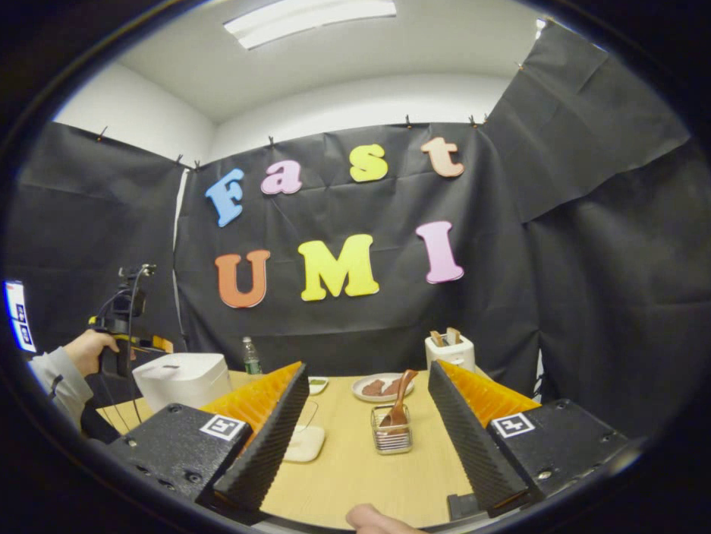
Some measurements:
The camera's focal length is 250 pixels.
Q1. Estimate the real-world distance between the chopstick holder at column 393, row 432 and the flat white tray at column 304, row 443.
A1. About 210 mm

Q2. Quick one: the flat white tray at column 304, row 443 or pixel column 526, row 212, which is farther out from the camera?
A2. Pixel column 526, row 212

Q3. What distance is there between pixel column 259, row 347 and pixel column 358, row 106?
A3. About 1910 mm

